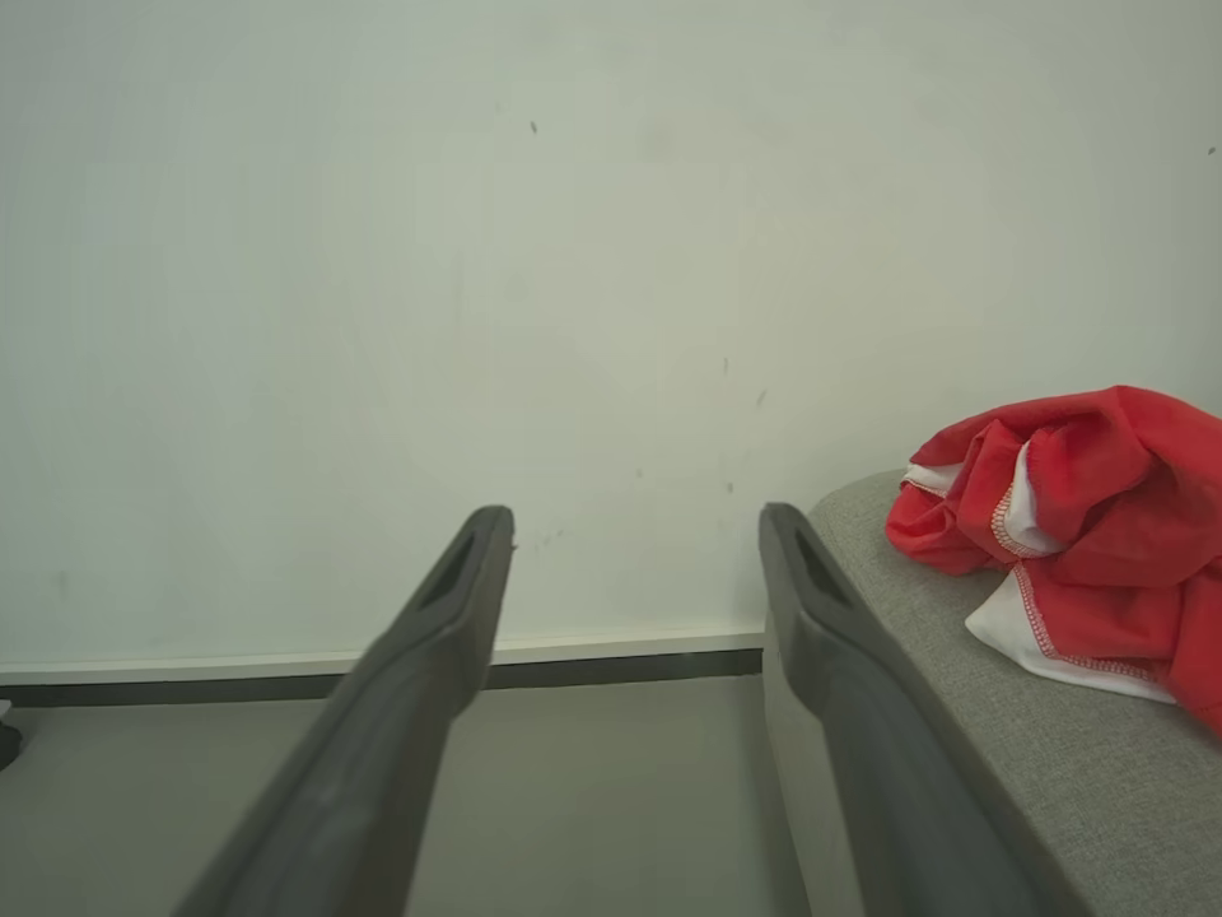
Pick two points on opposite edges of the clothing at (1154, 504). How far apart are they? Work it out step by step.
Actual size ≈ 12.6 cm
Opposite edges: (1088, 685), (1190, 407)
Size in the image = sqrt((1190 - 1088)^2 + (685 - 407)^2) = 296 px
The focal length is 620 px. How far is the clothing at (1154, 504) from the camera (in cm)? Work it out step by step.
Distance = focal length * actual size / size in the image = 620 * 12.6 / 296 = 26.4 cm
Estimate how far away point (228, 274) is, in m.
0.53
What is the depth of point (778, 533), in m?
0.10
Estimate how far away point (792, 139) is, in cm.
48.9
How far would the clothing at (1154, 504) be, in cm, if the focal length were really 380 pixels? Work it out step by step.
Distance = focal length * actual size / size in the image = 380 * 12.6 / 296 = 16.2 cm
